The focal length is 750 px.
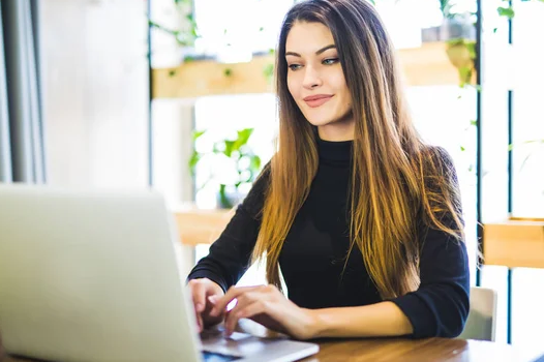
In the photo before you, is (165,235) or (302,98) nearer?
(165,235)

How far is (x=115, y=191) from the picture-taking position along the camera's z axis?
0.90 m

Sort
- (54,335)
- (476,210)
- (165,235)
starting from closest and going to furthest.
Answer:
(165,235) → (54,335) → (476,210)

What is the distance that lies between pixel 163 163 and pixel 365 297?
7.25ft

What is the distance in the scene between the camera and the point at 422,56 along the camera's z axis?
104 inches

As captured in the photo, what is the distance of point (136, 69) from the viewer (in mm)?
3599

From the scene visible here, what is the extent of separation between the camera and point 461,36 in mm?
2624

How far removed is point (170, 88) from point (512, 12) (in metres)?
1.52

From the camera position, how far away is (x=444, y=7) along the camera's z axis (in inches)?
104

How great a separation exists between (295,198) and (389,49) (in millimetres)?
401

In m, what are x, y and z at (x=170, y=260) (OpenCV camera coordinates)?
(-0.12, 0.09, 0.88)

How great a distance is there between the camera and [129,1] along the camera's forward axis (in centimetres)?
356

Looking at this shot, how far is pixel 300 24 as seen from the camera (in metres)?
1.68

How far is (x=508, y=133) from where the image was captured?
263cm

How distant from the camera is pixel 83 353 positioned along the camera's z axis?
40.8 inches

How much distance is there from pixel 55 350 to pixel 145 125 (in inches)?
103

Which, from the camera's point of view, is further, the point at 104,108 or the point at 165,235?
the point at 104,108

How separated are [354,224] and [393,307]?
0.36 meters

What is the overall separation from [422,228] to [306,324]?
1.45 feet

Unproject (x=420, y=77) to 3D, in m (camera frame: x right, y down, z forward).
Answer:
(0.52, -0.37, 2.64)

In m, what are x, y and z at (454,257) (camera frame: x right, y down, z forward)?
(0.35, 0.14, 1.43)

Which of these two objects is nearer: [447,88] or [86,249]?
[86,249]

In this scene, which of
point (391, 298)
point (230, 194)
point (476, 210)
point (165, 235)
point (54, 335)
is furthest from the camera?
point (230, 194)
